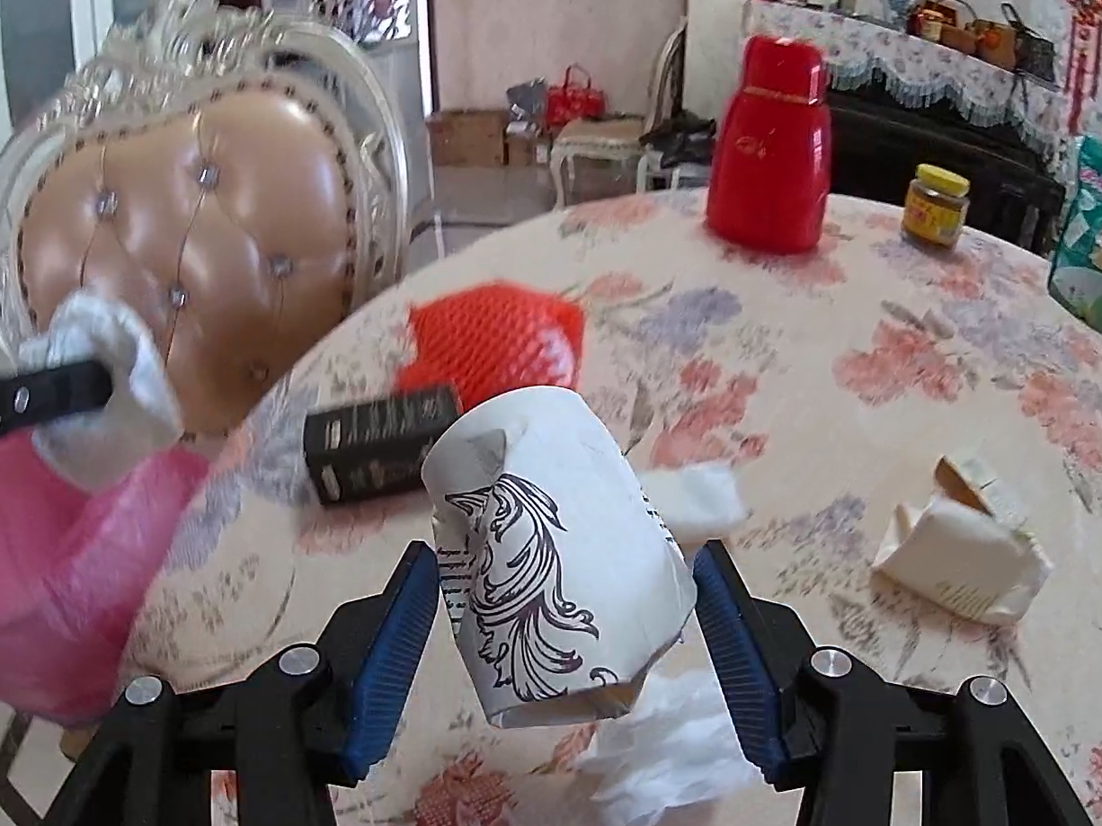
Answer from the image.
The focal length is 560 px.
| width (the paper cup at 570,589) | 4.7 cm. |
